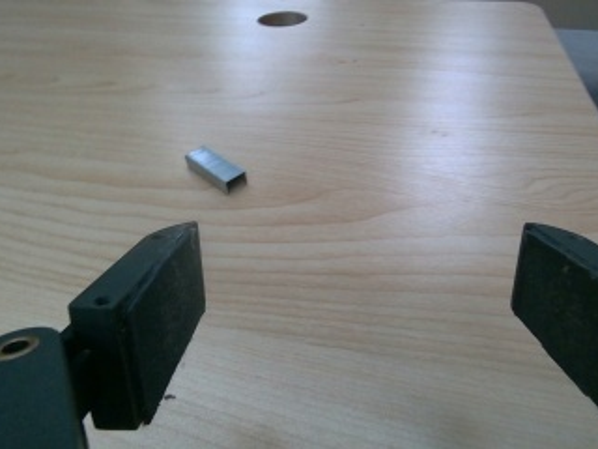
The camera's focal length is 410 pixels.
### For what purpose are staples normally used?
Fastening sheets of paper together.

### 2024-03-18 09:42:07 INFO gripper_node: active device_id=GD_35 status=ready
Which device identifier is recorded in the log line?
The recorded device identifier is GD_35.

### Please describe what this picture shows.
The picture shows a small strip of metal staples lying on a light wood-grain surface with a round hole in it, with two dark gripper fingers in the foreground.

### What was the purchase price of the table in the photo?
The photo cannot show that.

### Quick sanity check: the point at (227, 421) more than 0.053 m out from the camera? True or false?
true

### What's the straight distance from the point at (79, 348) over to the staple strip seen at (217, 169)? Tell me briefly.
approx 0.147 m

